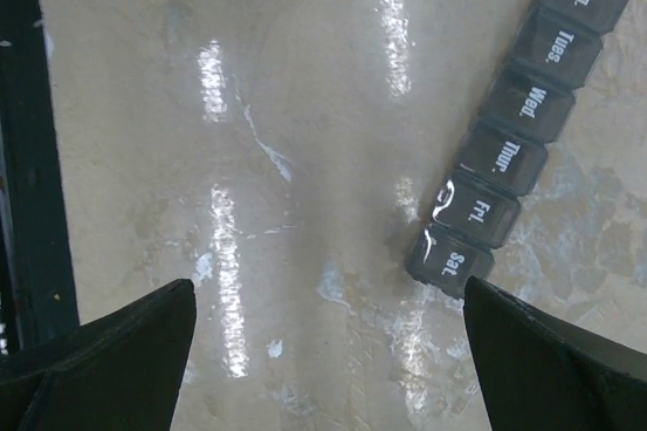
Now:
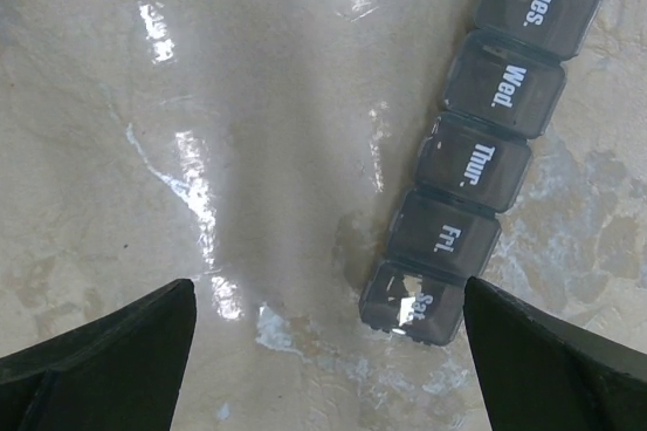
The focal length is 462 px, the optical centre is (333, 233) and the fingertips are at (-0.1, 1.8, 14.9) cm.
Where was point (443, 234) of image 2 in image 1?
[476, 207]
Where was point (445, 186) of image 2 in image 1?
[480, 170]
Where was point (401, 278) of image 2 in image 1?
[440, 239]
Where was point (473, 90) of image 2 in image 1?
[506, 102]
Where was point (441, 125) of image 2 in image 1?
[480, 125]
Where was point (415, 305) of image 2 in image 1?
[450, 262]
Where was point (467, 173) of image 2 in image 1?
[498, 162]
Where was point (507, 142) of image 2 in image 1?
[530, 143]
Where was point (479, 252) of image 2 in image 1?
[503, 225]
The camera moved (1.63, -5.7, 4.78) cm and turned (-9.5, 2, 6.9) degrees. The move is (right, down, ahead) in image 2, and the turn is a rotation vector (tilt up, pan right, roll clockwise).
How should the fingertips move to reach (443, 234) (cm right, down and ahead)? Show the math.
Same point in image 1: (476, 207)
Lens distortion: small
With the camera's turn undone = (476, 207) rotated by (9.5, -2, -6.9) degrees = (453, 113)
Shift in y = 113 - 234 = -121 px
Pixels from centre = 113 - 233 = -120 px
Depth = (focal length · move down - pixels from centre · move ahead) / shift = (462 · (-5.7) - (-120) · 4.78) / (-121) = (-2633.4 - (-573.6)) / (-121) = -2059.8 / (-121) = 17.0 cm
Right of the camera = (x - centre x) · depth / focal length = (443 - 333) · 17.0 / 462 = 4.0 cm
Down from the camera = (y - centre y) · depth / focal length = (234 - 233) · 17.0 / 462 = 0.0 cm
From the fingertips = (right, down, depth) - fingertips = (4.0, 0.0, 17.0) - (-0.1, 1.8, 14.9) = (4.1, -1.8, 2.1) cm
Would the fingertips close on that exact spot? no
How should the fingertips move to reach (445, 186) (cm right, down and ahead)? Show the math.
Same point in image 1: (480, 170)
Lens distortion: small
With the camera's turn undone = (480, 170) rotated by (9.5, -2, -6.9) degrees = (454, 74)
Shift in y = 74 - 186 = -112 px
Pixels from centre = 74 - 233 = -159 px
Depth = (focal length · move down - pixels from centre · move ahead) / shift = (462 · (-5.7) - (-159) · 4.78) / (-112) = (-2633.4 - (-760.02)) / (-112) = -1873.38 / (-112) = 16.7 cm
Right of the camera = (x - centre x) · depth / focal length = (445 - 333) · 16.7 / 462 = 4.0 cm
Down from the camera = (y - centre y) · depth / focal length = (186 - 233) · 16.7 / 462 = -1.7 cm
From the fingertips = (right, down, depth) - fingertips = (4.0, -1.7, 16.7) - (-0.1, 1.8, 14.9) = (4.1, -3.5, 1.8) cm
Would the fingertips close on that exact spot? no
